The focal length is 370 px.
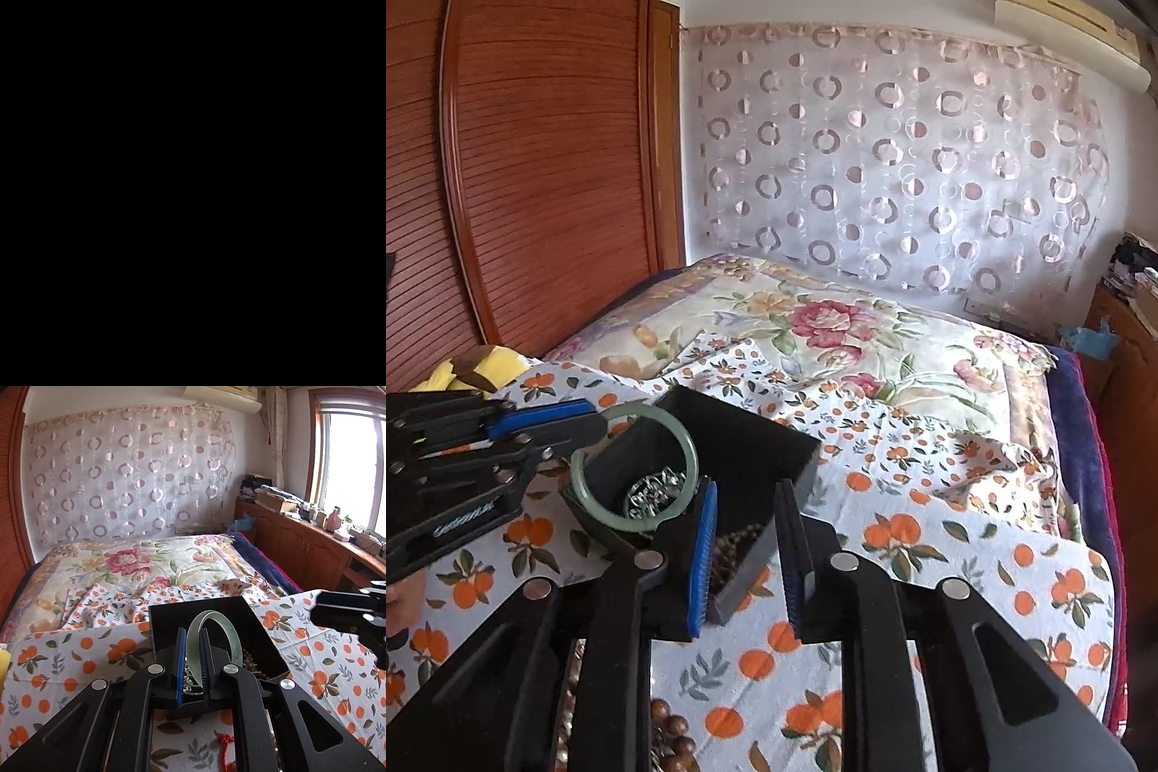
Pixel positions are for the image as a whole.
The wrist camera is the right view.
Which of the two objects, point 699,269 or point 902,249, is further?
point 902,249

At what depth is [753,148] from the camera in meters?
1.746

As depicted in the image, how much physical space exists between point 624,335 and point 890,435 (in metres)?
0.659

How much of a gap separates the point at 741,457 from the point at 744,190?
2.041 metres

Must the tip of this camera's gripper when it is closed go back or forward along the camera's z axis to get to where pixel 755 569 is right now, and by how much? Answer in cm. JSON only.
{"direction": "forward", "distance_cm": 7.0}

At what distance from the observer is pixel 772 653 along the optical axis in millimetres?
175

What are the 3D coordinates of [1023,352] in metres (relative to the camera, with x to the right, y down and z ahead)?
(0.851, -0.121, 1.020)

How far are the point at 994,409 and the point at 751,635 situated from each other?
0.830 meters

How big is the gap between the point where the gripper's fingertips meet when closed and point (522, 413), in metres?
0.118

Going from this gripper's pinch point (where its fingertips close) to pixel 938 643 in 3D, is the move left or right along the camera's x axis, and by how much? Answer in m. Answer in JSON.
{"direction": "right", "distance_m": 0.044}

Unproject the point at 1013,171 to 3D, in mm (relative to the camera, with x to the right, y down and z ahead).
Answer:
(1204, -1060, 1276)

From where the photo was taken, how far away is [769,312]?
1118 millimetres

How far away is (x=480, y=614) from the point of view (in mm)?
159

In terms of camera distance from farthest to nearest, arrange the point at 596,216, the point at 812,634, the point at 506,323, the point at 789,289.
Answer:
the point at 789,289 > the point at 596,216 > the point at 506,323 > the point at 812,634

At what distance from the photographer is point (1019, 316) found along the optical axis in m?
1.648

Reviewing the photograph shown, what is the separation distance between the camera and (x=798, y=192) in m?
1.819

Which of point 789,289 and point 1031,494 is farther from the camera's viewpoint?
point 789,289

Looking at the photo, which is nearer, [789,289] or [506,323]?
[506,323]

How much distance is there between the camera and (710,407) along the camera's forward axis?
0.271 meters

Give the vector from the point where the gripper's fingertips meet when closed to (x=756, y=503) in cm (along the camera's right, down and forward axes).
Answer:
(-0.2, 4.5, 13.4)

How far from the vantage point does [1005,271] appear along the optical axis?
157.2 centimetres

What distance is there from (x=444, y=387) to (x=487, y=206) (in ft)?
1.600

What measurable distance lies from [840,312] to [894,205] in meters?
0.983

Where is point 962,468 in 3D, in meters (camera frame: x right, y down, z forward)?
(0.365, 0.153, 0.618)

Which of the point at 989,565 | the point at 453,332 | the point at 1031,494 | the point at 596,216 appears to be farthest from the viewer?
the point at 596,216

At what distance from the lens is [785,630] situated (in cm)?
18.7

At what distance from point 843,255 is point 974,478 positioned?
5.366 feet
